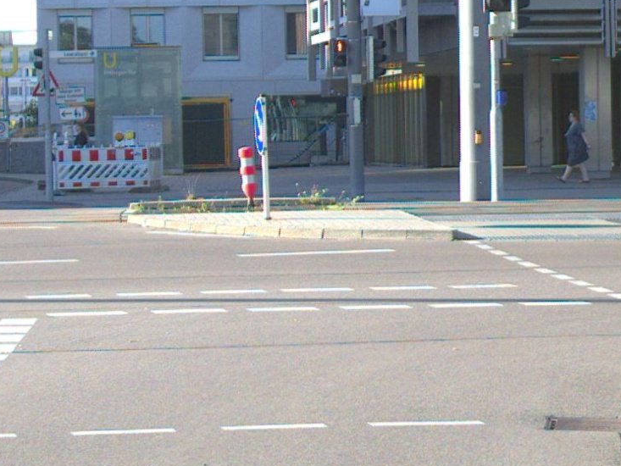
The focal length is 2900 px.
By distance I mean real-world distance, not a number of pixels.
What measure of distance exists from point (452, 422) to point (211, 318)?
6.75 metres

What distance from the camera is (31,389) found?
50.3 ft

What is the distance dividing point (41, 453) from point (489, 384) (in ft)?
11.8

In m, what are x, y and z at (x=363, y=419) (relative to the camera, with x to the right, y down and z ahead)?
(0.25, 0.88, 13.84)

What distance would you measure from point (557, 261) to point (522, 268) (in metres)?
0.66

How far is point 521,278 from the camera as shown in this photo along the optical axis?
2415cm

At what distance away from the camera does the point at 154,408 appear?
14362 millimetres

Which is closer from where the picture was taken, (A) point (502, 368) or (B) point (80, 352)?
(A) point (502, 368)

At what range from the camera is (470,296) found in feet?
72.4

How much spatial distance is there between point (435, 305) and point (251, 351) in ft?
11.8

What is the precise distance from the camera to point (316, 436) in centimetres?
1317

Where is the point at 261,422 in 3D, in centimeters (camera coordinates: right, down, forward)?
(-23, 88, 1367)

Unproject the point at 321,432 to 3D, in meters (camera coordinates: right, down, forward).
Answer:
(0.05, 0.91, 13.37)

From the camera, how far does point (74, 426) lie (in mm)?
13709

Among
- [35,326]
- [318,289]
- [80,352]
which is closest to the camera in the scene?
[80,352]

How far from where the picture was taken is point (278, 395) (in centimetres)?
1489

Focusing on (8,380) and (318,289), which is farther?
(318,289)

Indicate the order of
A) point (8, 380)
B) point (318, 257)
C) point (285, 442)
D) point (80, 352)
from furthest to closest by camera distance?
1. point (318, 257)
2. point (80, 352)
3. point (8, 380)
4. point (285, 442)

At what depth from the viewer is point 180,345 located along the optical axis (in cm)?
1830

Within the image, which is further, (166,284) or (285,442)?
(166,284)

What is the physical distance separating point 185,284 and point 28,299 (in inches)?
80.4

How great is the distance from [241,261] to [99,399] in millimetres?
11271

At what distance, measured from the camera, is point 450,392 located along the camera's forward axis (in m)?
15.1
